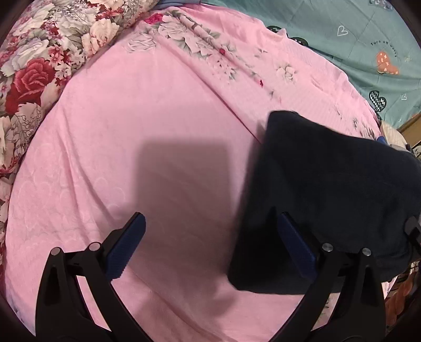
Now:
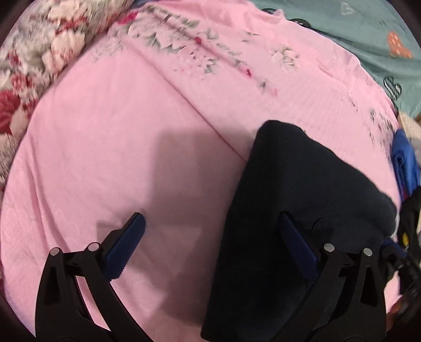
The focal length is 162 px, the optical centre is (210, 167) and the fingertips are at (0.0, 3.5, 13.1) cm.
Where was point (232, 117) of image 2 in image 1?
[252, 114]
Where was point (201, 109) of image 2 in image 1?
[231, 105]
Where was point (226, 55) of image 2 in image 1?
[244, 66]
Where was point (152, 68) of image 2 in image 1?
[188, 67]
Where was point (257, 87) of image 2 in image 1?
[267, 94]
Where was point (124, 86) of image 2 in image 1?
[166, 79]
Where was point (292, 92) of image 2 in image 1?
[292, 101]
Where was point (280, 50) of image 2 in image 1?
[283, 67]
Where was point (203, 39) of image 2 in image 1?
[226, 51]
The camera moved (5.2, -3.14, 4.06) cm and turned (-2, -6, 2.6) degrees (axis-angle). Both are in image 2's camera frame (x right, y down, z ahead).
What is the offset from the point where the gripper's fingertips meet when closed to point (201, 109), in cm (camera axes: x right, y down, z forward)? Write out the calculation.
In image 1: (231, 105)
Lens distortion: small
With the camera's turn undone = (231, 105) rotated by (2, 6, -2.6) degrees = (246, 96)
Shift in x = 246 - 201 = 45 px
Pixels from centre = 246 - 210 = 36 px
Depth = (focal length × move right - pixels from centre × move ahead) / shift = (162 × 5.2 - 36 × 4.06) / 45 = (842.4 - 146.16) / 45 = 696.24 / 45 = 15.5 cm
Right of the camera ≈ -0.9 cm
Down from the camera ≈ -5.9 cm
From the fingertips = (right, down, depth) - fingertips = (-0.9, -5.9, 15.5) - (0.0, 3.5, 13.1) = (-0.9, -9.4, 2.4) cm
Would closing now pinch that exact spot? no
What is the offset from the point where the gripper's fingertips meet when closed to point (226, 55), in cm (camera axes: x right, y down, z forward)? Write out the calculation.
In image 1: (244, 66)
Lens distortion: too large to triangulate
Depth by eye ≈ 17.5 cm
Right of the camera ≈ 2.1 cm
Down from the camera ≈ -14.7 cm
From the fingertips = (right, down, depth) - fingertips = (2.1, -14.7, 17.5) - (0.0, 3.5, 13.1) = (2.1, -18.2, 4.4) cm
Would closing now pinch that exact spot? no
